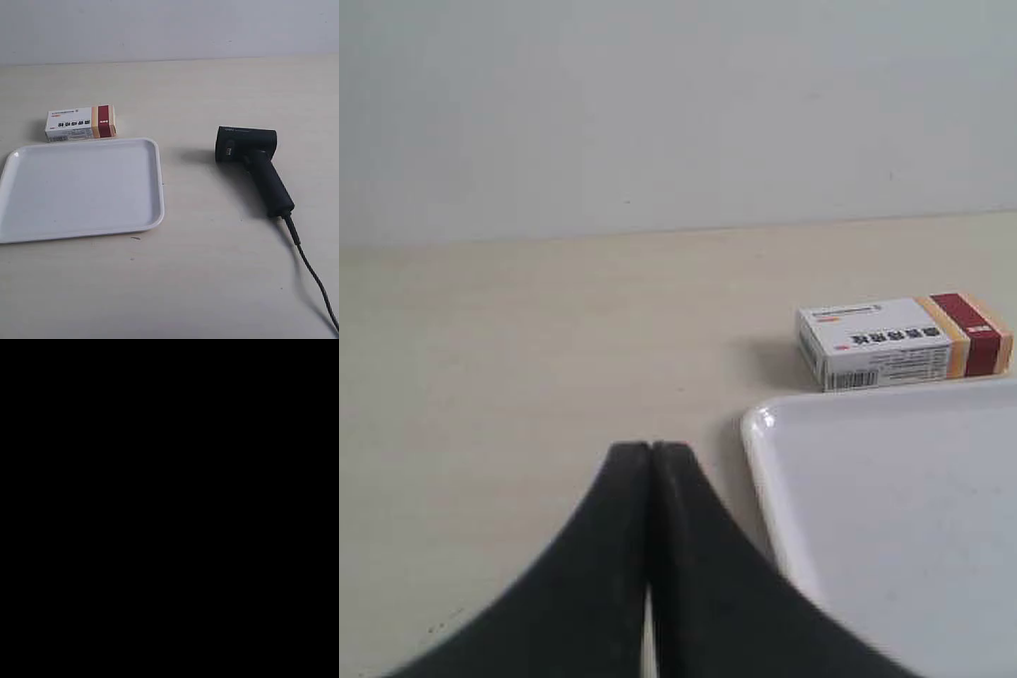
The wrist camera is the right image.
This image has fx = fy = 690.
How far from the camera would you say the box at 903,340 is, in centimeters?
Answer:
About 44.6 centimeters.
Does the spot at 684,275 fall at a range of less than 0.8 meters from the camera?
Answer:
Yes.
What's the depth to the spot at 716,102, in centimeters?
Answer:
About 62.0 centimeters.
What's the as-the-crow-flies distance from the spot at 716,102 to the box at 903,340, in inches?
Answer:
About 11.7 inches.
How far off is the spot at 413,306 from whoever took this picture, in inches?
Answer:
About 22.9 inches.
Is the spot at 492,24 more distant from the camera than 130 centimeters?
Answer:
No.
